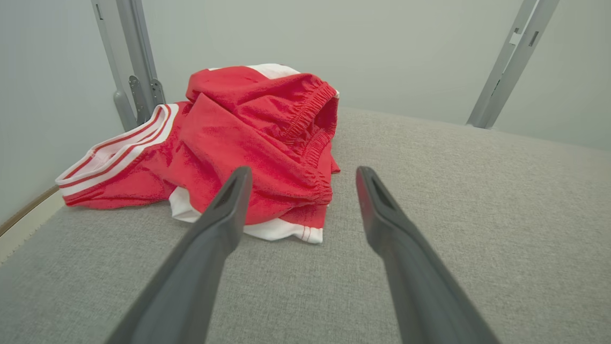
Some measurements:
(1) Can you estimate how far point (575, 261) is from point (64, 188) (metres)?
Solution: 0.480 m
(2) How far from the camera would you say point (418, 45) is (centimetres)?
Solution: 66.2 cm
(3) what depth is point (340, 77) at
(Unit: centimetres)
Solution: 73.7 cm
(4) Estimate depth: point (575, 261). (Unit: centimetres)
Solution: 23.3 cm
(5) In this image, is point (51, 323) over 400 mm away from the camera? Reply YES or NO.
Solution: NO
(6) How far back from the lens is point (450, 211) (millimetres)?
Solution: 268 mm
